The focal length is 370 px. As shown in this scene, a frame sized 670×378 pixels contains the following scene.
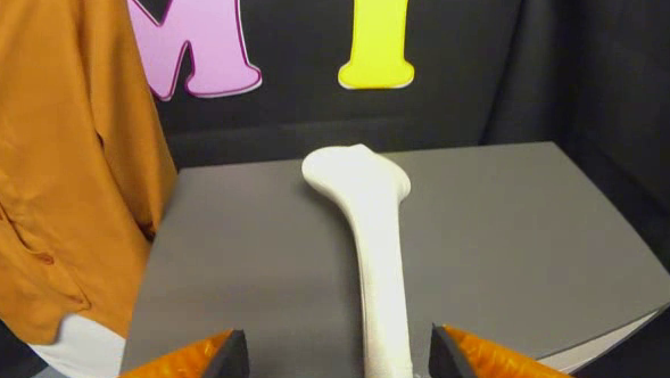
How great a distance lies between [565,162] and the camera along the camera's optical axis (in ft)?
1.39

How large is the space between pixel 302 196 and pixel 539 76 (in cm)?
67.9

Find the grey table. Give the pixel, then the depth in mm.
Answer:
[536, 247], 316 mm

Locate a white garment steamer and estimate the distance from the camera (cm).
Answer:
(374, 257), 28.9 cm

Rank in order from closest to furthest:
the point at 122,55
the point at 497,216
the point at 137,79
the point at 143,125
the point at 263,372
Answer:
the point at 263,372
the point at 122,55
the point at 137,79
the point at 143,125
the point at 497,216

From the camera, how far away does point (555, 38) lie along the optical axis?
0.65 meters

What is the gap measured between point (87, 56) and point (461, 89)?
0.78 meters

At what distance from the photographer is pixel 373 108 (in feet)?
2.66

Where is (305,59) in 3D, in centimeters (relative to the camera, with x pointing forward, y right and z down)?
(70.3, -6.0, -29.6)

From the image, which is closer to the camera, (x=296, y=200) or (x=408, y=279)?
(x=408, y=279)

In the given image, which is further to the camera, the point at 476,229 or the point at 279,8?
the point at 279,8

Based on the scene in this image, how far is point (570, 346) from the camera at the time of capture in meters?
0.23

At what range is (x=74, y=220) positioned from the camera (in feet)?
0.98

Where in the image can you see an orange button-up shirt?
[19,120]

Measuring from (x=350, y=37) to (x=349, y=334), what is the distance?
0.64m

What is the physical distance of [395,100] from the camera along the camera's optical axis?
0.80 meters

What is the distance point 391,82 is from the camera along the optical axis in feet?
2.53

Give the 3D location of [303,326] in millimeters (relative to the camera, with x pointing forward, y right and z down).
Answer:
(266, -25, 120)

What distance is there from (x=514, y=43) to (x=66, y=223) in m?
0.92

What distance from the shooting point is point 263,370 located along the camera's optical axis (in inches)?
9.21
